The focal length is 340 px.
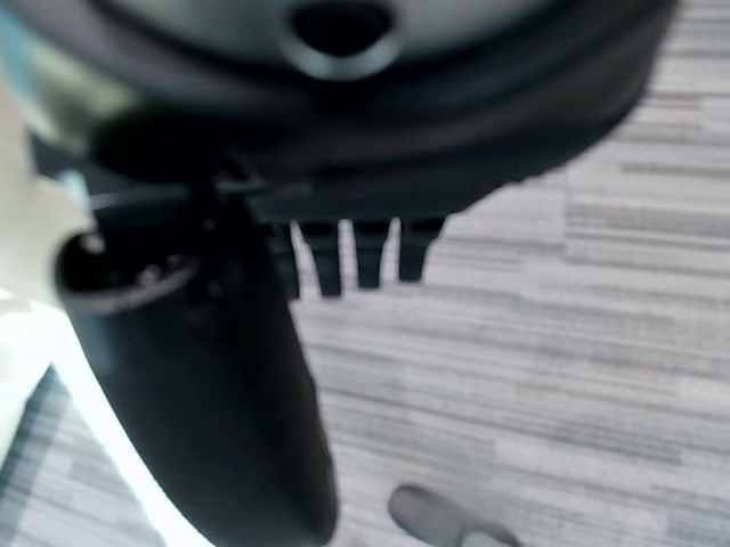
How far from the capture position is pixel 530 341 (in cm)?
58.4

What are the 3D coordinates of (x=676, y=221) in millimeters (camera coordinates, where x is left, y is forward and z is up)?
(-539, 586, 108)

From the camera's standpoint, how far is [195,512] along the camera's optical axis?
8.3cm

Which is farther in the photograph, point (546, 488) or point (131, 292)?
point (546, 488)

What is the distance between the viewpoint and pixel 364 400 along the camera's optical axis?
24.65 inches

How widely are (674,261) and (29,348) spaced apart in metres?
1.17

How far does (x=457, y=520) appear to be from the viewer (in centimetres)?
51.7

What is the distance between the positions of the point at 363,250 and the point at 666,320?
0.63m

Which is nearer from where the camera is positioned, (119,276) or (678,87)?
(119,276)

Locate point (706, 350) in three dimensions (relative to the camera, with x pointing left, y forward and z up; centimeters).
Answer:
(-52.0, 51.4, -10.0)

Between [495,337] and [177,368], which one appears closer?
[177,368]

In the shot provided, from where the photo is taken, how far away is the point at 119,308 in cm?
6.1

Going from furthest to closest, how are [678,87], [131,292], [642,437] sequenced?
[678,87] > [642,437] > [131,292]

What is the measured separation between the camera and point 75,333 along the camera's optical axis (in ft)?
0.21

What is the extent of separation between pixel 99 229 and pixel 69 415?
0.92m

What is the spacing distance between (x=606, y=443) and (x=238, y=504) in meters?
0.60

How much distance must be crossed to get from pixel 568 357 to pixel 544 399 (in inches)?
3.16

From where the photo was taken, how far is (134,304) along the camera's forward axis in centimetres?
6.1

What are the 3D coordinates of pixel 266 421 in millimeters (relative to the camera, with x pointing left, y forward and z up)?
(22, 77, -31)

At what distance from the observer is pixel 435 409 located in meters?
0.59

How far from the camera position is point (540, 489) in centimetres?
51.0

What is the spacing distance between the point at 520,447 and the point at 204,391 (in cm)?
59.3

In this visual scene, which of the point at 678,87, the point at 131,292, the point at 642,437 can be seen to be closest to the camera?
the point at 131,292
